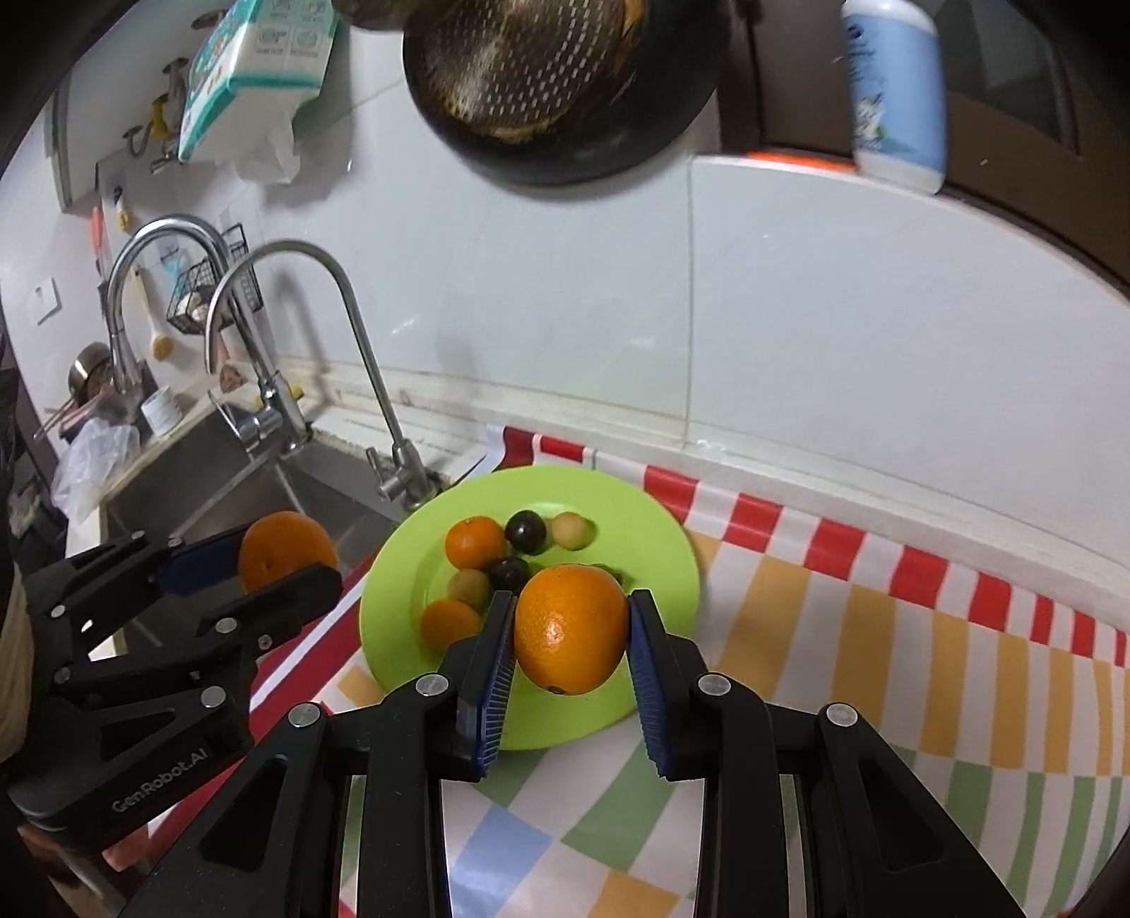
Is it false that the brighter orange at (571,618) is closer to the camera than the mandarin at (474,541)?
No.
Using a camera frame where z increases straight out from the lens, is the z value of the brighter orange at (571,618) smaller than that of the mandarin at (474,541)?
Yes.
